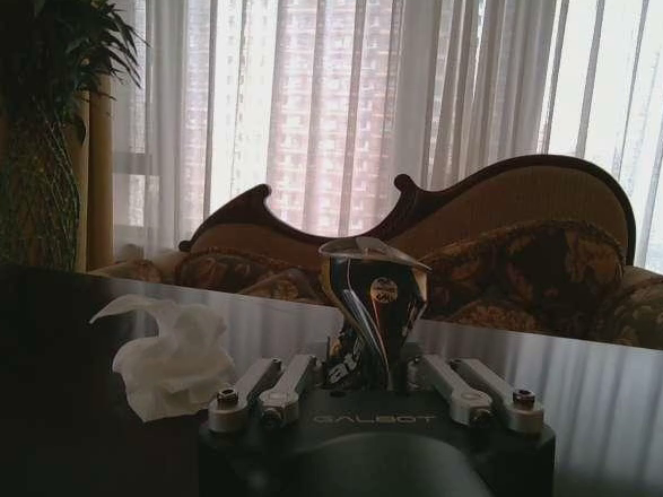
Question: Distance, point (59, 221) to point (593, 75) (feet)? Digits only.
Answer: 8.0

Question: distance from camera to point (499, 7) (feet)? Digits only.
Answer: 6.7

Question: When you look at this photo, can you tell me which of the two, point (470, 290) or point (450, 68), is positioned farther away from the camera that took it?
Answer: point (450, 68)

